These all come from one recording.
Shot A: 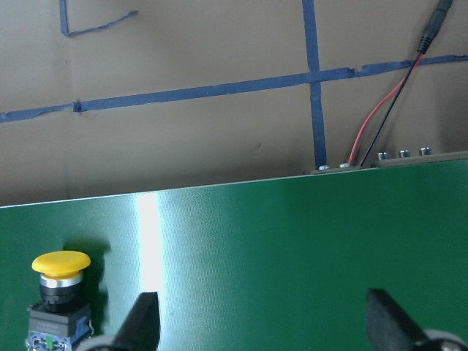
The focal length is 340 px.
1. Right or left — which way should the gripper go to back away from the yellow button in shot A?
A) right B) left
A
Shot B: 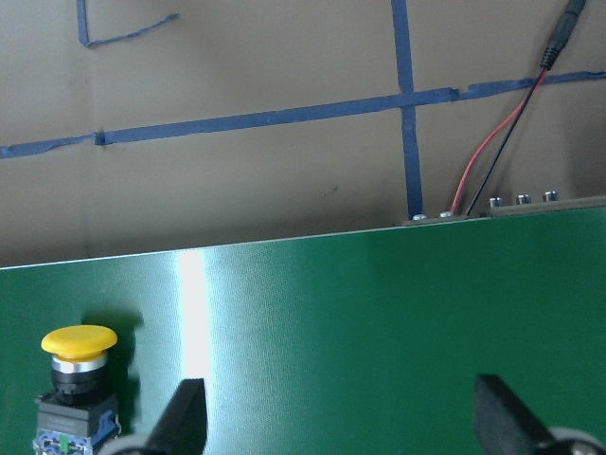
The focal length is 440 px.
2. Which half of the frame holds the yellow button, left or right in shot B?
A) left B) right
A
